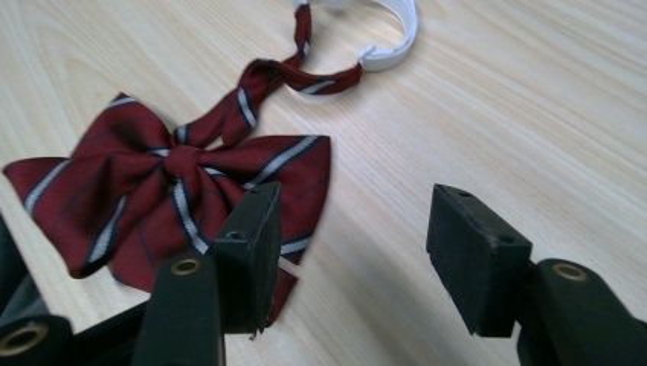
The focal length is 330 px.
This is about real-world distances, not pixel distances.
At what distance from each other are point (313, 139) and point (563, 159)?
0.360ft

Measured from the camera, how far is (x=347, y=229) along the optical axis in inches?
5.58

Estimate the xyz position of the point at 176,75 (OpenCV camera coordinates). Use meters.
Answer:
(-0.083, -0.061, 0.187)

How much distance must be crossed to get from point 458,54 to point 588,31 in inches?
2.59

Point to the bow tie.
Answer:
[171, 179]

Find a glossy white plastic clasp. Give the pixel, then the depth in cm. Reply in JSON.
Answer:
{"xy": [386, 60], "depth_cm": 16.4}

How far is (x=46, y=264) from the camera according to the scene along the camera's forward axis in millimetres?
152

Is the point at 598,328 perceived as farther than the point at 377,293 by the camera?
No

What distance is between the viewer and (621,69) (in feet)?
0.52

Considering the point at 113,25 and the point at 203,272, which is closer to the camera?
the point at 203,272

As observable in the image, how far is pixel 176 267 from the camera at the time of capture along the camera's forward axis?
2.58 inches

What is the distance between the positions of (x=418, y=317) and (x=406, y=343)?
0.01m

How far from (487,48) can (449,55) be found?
0.065ft

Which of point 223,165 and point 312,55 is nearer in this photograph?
point 223,165

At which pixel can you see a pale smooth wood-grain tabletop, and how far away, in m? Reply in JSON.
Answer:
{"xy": [496, 115], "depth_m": 0.155}

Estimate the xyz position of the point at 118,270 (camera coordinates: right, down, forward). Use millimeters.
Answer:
(-84, 36, 135)

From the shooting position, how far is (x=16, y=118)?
0.618 ft

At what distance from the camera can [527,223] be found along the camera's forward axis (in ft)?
0.44

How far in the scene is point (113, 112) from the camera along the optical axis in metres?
0.17

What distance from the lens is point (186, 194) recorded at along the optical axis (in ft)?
0.47
